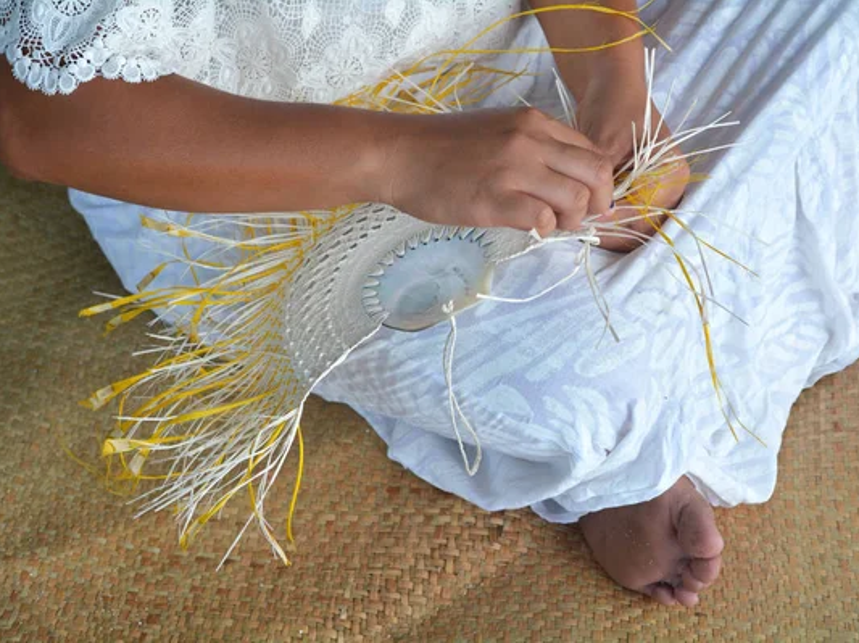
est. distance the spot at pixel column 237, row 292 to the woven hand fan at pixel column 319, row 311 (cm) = 10.7
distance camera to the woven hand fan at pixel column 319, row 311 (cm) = 95.9
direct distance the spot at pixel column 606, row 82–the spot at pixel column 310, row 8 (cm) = 20.2
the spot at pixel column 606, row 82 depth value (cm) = 103.3
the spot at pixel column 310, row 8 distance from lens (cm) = 98.2
